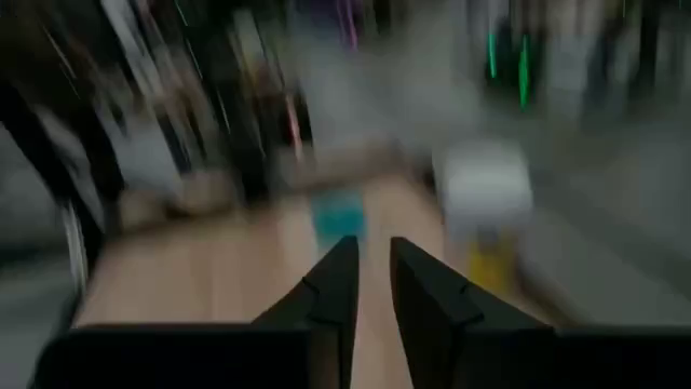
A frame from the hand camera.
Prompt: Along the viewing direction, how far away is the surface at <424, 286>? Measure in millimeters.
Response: 73

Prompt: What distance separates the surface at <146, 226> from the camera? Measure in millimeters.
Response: 713

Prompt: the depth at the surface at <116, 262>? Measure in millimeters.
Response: 643

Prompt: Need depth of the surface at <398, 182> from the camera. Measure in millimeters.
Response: 728

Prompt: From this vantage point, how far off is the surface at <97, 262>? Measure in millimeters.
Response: 648

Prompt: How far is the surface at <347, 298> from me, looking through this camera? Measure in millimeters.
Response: 68

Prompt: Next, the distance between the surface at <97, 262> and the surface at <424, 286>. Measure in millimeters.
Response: 755

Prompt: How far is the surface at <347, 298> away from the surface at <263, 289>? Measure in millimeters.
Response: 524

